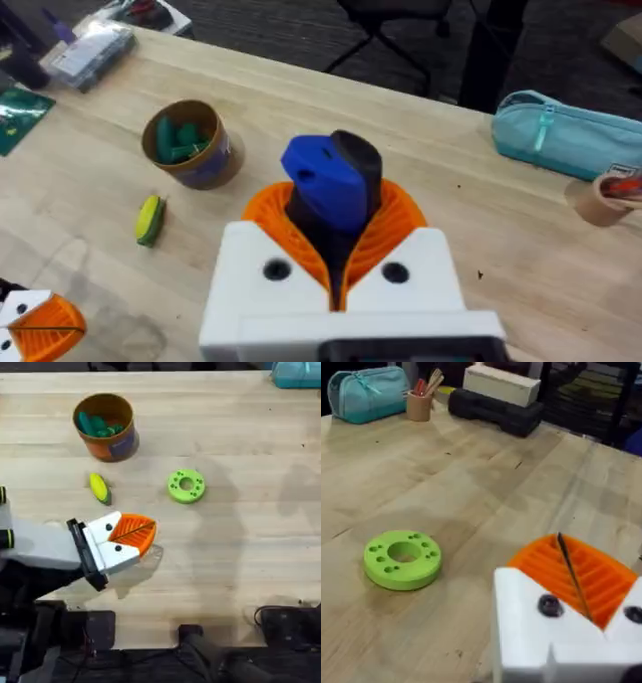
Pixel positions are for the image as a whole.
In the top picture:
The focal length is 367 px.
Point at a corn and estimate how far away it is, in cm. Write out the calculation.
Position in the image: (151, 218)
Opposite edges: (144, 245), (155, 195)
Apparent size = √((155 - 144)² + (245 - 195)²) = 51 px
True size ≈ 9.1 cm
Distance from the camera = focal length × true size / apparent size = 367 × 9.1 / 51 = 65.5 cm
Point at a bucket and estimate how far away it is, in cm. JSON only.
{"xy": [188, 143], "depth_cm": 67.8}
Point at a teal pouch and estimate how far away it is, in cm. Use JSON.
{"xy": [562, 130], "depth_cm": 54.4}
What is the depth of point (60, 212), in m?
0.708
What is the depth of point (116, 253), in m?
0.639
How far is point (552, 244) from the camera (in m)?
0.547
